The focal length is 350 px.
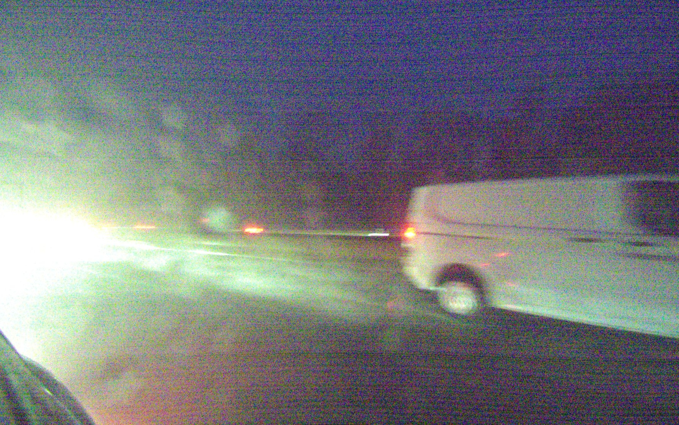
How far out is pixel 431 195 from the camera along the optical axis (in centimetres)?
534

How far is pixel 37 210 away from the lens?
3339 mm

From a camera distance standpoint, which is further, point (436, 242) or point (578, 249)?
point (436, 242)

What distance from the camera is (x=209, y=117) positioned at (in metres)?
1.76

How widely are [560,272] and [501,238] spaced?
2.44 feet

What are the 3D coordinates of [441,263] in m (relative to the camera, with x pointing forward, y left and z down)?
(5.07, -1.55, 0.73)

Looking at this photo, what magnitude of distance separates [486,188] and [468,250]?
34.0 inches

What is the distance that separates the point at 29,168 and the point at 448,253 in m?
4.90

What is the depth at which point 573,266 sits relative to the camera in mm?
4069

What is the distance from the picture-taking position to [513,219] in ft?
15.0

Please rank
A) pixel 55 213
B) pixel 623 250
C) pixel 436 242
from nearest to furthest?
pixel 55 213 < pixel 623 250 < pixel 436 242

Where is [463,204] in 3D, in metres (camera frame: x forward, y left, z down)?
(5.03, -1.84, -0.09)

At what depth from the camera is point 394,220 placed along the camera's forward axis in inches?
224

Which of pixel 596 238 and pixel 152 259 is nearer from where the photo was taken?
pixel 596 238

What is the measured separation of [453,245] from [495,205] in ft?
2.54

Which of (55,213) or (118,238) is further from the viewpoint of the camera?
(118,238)

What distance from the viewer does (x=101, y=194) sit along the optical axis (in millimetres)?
3552

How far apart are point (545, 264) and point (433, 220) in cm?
154

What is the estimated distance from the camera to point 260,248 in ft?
43.1

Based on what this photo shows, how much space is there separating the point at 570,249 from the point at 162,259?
12.2 metres

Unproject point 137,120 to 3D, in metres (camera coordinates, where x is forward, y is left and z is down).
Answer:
(1.16, 0.65, -0.29)

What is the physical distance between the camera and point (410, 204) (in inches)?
218

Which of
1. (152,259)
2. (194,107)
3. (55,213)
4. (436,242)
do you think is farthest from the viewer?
(152,259)
